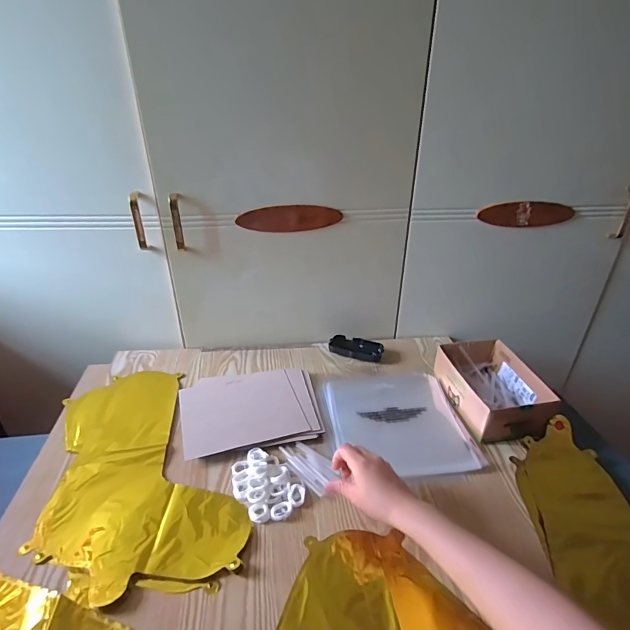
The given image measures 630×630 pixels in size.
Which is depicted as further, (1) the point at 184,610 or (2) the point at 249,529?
(2) the point at 249,529

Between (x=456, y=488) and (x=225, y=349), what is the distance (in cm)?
51.6

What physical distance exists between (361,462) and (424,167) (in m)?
0.780

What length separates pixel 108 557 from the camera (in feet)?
1.523

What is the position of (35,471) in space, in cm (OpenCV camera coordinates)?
(-40.9, 22.9, 58.4)

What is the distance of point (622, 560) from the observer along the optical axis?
1.558 feet

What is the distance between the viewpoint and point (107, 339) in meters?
0.916

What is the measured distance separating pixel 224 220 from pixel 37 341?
532 mm

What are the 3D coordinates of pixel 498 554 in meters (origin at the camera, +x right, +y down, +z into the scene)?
(0.173, 0.227, 0.376)

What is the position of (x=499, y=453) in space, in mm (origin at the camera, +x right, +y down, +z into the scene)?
(288, 216, 623)

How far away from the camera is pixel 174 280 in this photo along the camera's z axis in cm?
77.4

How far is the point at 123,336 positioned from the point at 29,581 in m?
0.544

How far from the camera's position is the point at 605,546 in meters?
0.490

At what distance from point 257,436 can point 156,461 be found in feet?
0.501

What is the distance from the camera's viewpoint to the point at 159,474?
0.575 m

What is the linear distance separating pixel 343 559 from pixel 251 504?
136mm

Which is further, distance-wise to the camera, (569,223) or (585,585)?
(569,223)

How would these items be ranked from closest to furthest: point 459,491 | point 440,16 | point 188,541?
point 188,541 → point 459,491 → point 440,16

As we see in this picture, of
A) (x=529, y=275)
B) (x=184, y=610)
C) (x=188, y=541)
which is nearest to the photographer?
(x=184, y=610)

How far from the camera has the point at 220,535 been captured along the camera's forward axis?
1.623 feet

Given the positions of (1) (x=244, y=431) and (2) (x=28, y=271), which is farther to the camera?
(2) (x=28, y=271)

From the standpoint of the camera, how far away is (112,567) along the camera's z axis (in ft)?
1.491

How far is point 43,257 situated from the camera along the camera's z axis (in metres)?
0.844
